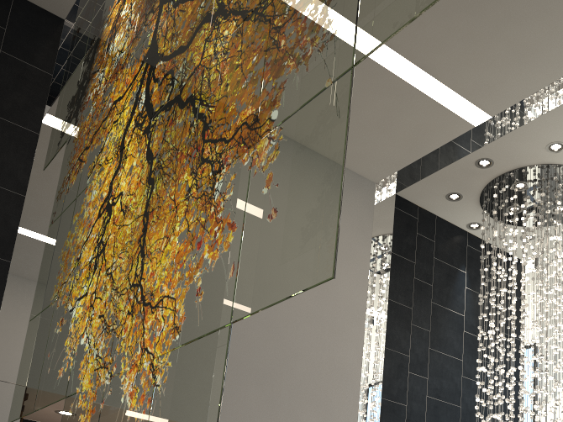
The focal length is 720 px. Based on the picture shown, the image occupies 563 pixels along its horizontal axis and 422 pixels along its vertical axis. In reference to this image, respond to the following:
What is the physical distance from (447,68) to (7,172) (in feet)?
12.2

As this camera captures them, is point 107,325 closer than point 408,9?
No

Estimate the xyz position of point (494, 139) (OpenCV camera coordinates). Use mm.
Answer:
(2087, -672, 7397)

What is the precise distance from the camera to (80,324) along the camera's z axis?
10.3 feet

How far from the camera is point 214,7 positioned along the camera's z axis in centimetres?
297

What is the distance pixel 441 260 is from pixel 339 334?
76.1 inches

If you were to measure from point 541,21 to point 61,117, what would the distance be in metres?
3.71

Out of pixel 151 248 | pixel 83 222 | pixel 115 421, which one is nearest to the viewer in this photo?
pixel 115 421

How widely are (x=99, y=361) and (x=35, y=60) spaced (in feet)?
13.9

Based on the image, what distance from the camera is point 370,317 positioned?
758 centimetres

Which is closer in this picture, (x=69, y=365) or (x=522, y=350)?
(x=69, y=365)

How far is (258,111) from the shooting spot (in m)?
2.31

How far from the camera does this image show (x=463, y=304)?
8.52m

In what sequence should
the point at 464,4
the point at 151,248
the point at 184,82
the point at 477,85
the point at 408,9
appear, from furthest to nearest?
the point at 477,85 > the point at 464,4 > the point at 184,82 > the point at 151,248 > the point at 408,9

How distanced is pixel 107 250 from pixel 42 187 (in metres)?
3.10

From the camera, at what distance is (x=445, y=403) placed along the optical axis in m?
7.80

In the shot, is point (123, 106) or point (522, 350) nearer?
point (123, 106)

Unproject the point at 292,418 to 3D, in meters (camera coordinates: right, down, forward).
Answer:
(0.09, 1.91, 6.56)

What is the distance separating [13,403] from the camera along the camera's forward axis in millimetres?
3681

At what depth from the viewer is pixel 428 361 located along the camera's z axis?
786cm

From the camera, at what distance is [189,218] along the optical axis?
2485 millimetres

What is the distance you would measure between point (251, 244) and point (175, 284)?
471 millimetres

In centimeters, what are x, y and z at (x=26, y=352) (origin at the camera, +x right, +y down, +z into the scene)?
(-134, 73, 378)
